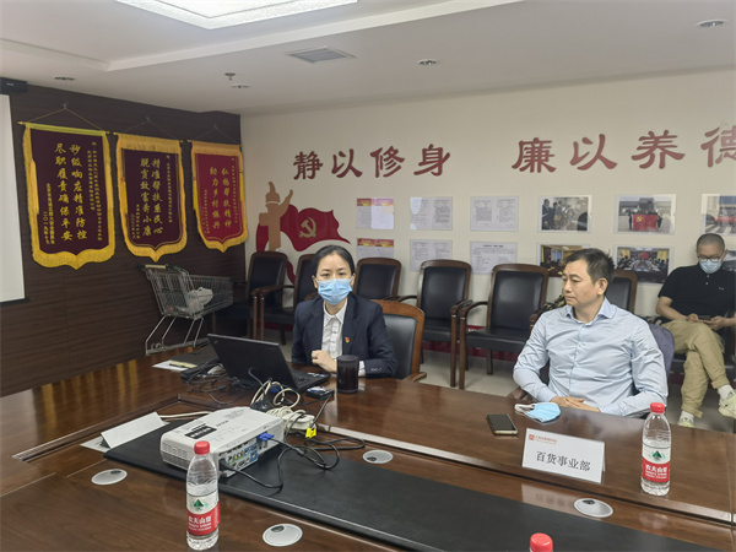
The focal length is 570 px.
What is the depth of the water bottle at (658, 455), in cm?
147.4
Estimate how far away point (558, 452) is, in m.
1.538
